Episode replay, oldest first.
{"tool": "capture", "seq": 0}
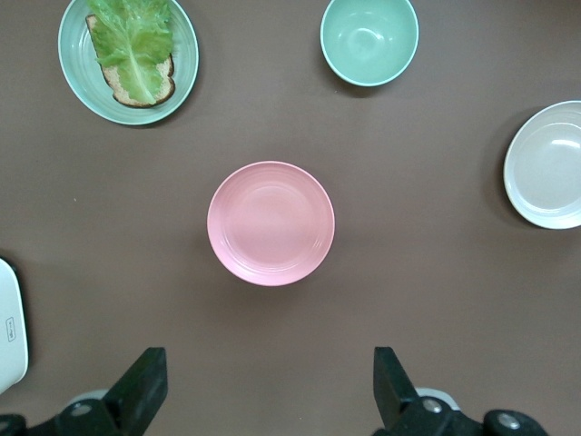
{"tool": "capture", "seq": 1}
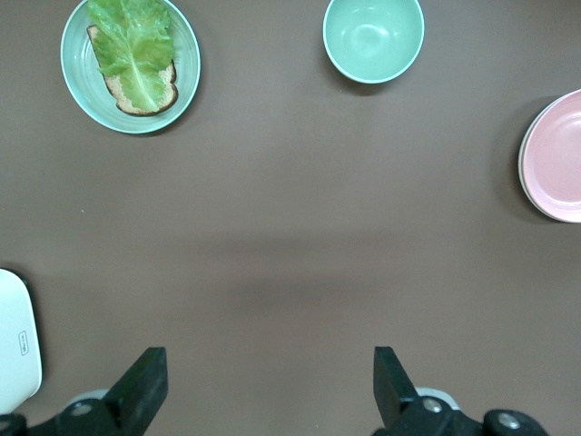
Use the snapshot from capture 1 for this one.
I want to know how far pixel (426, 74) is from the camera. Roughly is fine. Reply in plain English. The picture puts pixel (426, 74) at a depth of 520 millimetres.
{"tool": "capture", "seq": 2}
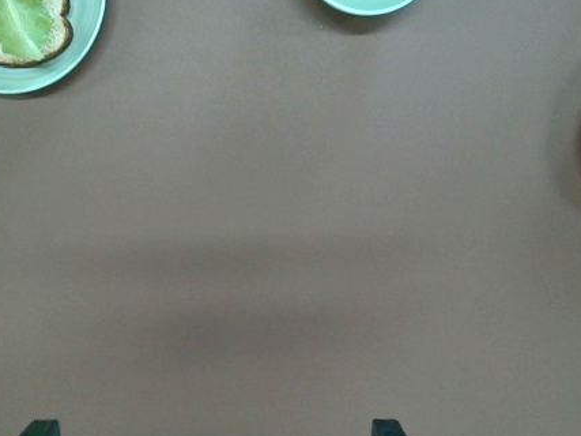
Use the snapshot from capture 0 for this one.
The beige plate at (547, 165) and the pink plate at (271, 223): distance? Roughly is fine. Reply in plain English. Straight-line distance, the beige plate at (547, 165) to the pink plate at (271, 223): 450 millimetres.
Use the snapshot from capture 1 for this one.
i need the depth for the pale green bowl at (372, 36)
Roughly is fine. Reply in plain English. The distance from the camera to the pale green bowl at (372, 36) is 495 millimetres.
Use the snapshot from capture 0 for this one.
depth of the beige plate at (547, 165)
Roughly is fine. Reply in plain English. The beige plate at (547, 165) appears at a camera distance of 556 millimetres.
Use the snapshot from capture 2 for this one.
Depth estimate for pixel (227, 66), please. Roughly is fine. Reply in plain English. Pixel (227, 66) appears at a camera distance of 524 millimetres.
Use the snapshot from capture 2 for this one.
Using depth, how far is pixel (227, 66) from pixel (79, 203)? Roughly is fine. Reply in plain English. As the crow flies, pixel (227, 66) to pixel (79, 203) is 207 millimetres.
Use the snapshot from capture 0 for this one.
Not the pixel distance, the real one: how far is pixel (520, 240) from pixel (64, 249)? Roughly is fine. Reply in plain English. The distance separating pixel (520, 240) and pixel (64, 249) is roughly 755 millimetres.
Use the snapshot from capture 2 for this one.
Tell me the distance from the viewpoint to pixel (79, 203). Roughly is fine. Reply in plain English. Pixel (79, 203) has a depth from the camera of 534 millimetres.
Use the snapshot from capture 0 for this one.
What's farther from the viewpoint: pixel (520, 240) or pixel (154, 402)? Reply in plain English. As for pixel (520, 240) and pixel (154, 402), the farther away is pixel (520, 240).
